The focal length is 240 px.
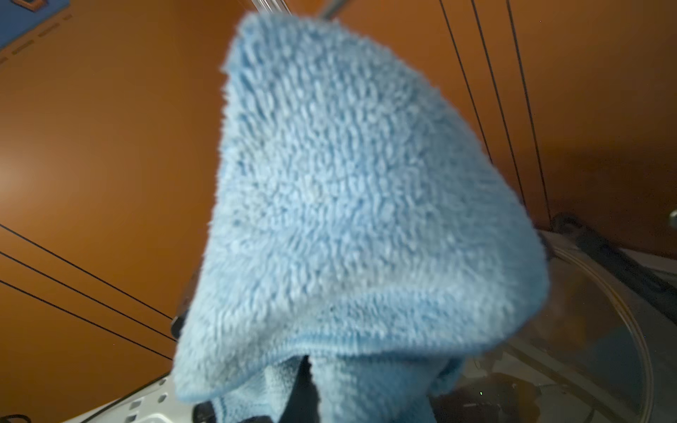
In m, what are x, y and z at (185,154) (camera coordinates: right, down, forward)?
(-0.313, -0.105, 0.513)

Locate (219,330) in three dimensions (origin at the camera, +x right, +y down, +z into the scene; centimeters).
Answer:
(-2.8, 2.9, 6.0)

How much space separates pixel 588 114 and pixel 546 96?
5.1 cm

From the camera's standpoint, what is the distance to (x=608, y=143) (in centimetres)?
30.8

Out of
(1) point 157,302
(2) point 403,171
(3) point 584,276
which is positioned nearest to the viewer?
(2) point 403,171

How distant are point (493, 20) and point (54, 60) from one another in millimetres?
677

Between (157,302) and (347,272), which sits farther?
(157,302)

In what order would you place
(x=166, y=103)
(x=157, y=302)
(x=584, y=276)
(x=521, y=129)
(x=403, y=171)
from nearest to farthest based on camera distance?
(x=403, y=171)
(x=584, y=276)
(x=521, y=129)
(x=166, y=103)
(x=157, y=302)

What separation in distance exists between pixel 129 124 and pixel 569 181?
30.79 inches

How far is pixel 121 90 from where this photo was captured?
446 millimetres

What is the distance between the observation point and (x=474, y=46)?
0.334m

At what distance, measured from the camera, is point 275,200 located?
5.3 cm

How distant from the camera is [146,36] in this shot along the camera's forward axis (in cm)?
45.1

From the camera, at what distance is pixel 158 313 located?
53.4cm

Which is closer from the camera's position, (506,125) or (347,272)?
(347,272)

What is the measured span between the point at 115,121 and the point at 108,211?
0.162 m

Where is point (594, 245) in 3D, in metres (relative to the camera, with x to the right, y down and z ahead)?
(0.336, 0.046, 0.302)

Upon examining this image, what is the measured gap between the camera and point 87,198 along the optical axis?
1.462ft

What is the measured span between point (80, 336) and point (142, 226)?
0.232 meters

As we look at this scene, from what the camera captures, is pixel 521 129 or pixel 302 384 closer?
pixel 302 384

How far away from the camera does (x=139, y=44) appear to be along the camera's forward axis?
0.448 meters

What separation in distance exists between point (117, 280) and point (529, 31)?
78.6 cm

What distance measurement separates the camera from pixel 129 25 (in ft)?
1.436
